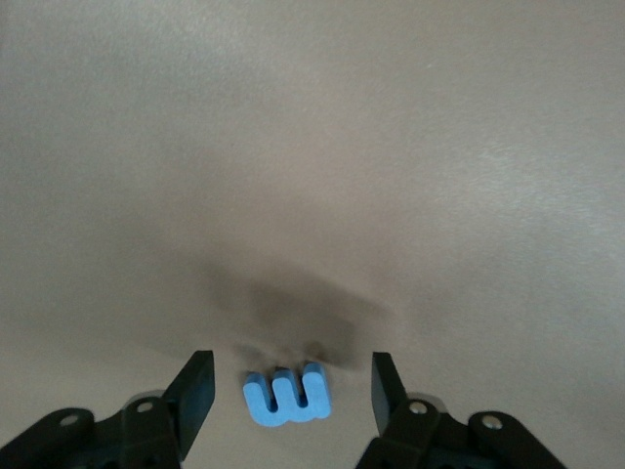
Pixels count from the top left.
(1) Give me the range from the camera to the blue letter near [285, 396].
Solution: about 16.7 centimetres
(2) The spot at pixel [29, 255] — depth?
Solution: about 16.5 centimetres
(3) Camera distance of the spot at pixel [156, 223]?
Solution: about 15.9 centimetres
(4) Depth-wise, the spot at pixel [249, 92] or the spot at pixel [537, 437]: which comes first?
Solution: the spot at pixel [249, 92]
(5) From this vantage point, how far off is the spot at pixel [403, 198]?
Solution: about 15.1 centimetres
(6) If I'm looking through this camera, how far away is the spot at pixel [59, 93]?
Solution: about 14.8 centimetres
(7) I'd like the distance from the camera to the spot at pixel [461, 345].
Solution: about 16.5 centimetres
